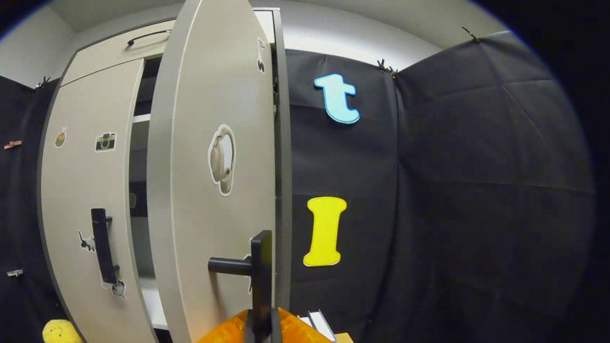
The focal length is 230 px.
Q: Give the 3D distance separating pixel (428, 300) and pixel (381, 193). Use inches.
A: 7.7 inches
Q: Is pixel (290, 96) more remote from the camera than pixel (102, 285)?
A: yes
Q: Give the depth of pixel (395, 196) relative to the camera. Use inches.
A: 13.7 inches
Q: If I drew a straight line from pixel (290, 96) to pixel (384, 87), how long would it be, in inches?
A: 7.3 inches
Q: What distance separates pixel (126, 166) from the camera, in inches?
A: 4.0 inches
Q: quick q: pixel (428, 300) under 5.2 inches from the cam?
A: no
